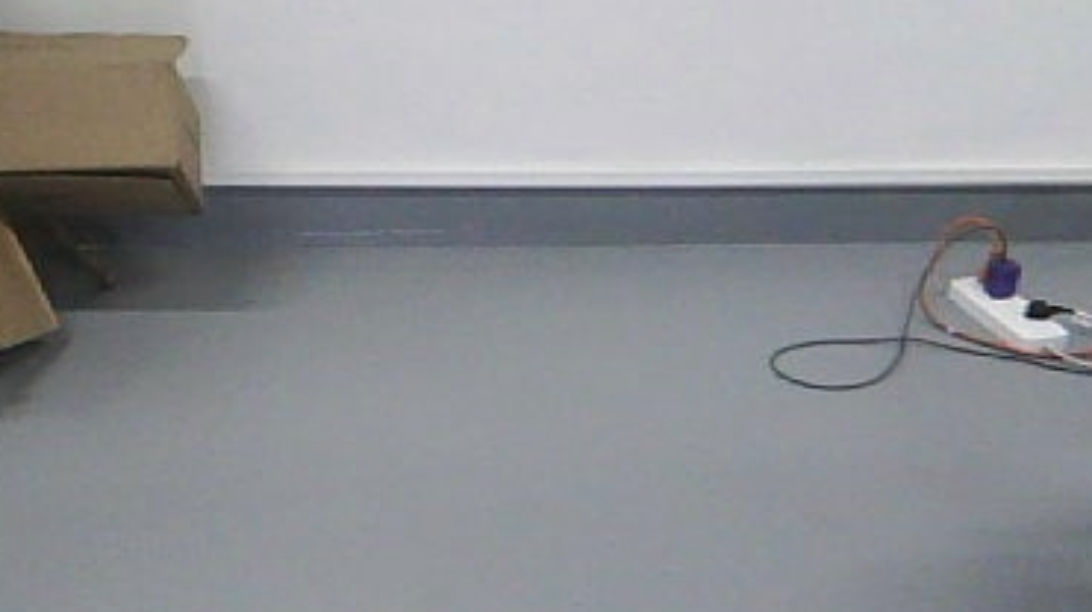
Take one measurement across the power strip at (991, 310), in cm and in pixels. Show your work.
Real size ~ 20.3 cm
Edges: (950, 292), (1066, 342)
Size in pixels = sqrt((1066 - 950)**2 + (342 - 292)**2) = 126 px
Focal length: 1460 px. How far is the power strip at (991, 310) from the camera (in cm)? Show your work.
Depth = focal length * real size / size in pixels = 1460 * 20.3 / 126 = 235.2 cm
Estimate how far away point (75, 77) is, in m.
2.052
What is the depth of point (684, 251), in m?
2.492
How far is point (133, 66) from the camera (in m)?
2.060
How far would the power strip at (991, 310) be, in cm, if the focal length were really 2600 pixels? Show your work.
Depth = focal length * real size / size in pixels = 2600 * 20.3 / 126 = 418.9 cm
